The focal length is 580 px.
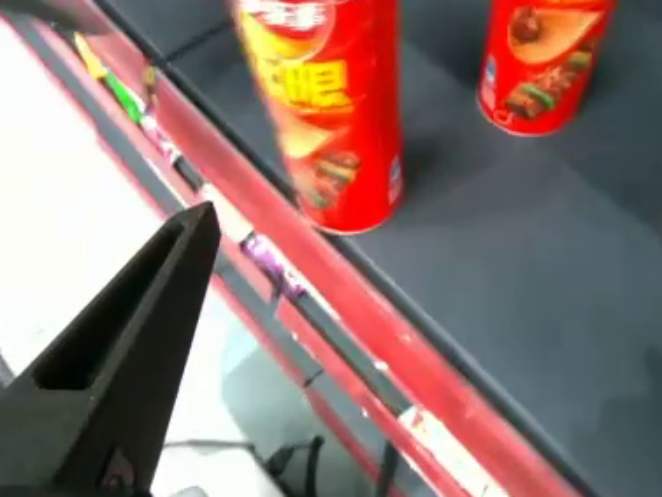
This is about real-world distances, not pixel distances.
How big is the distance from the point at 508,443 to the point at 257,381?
3.294 feet

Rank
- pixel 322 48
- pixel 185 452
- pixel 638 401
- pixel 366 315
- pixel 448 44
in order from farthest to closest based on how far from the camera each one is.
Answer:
pixel 185 452
pixel 448 44
pixel 366 315
pixel 638 401
pixel 322 48

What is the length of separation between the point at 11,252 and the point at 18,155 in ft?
0.939

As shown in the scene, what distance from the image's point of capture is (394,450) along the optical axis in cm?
105.1

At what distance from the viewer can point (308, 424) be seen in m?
1.170

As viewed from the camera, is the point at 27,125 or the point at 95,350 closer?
the point at 95,350

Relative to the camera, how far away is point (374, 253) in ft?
1.095

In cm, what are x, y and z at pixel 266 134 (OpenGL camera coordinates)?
(-4.2, 7.5, -38.7)

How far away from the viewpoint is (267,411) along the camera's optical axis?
120.7 centimetres

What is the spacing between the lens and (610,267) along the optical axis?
0.311 metres

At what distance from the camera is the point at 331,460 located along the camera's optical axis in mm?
1128

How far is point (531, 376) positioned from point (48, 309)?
1348 mm

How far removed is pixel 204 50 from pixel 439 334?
10.81 inches

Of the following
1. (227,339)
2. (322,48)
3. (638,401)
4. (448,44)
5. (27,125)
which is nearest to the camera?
(322,48)

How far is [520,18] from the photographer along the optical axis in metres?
0.287

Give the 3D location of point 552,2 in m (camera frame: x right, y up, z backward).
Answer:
(0.107, 0.119, -0.268)

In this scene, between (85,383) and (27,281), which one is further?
(27,281)

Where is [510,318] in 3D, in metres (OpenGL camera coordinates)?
(0.097, -0.039, -0.305)

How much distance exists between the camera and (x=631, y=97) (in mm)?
365

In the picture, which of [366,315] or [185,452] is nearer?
[366,315]

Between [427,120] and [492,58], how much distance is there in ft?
0.205

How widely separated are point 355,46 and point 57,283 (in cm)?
139.5

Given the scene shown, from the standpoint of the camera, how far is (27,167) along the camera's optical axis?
62.47 inches
